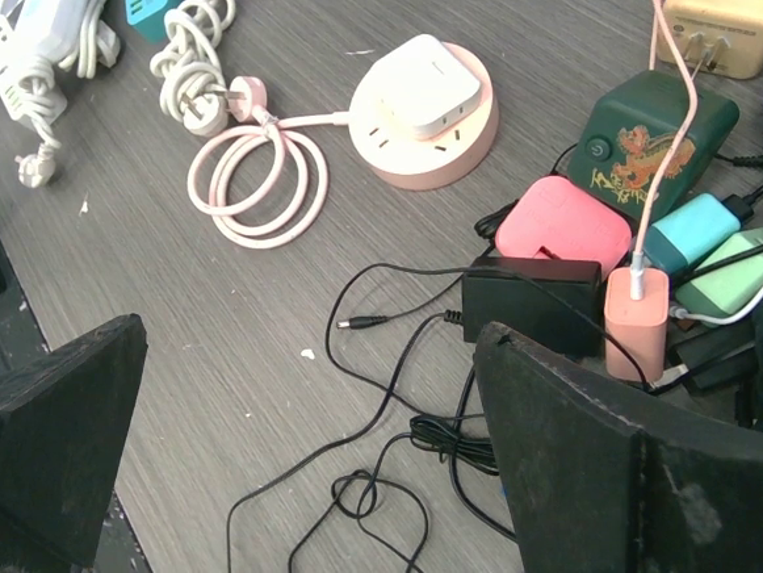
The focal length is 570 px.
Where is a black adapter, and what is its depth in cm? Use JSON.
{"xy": [501, 300], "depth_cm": 31.4}
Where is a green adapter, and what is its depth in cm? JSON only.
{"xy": [640, 109], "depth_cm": 28.1}
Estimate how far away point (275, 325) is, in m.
0.42
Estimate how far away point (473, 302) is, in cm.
32.3
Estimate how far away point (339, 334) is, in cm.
39.7
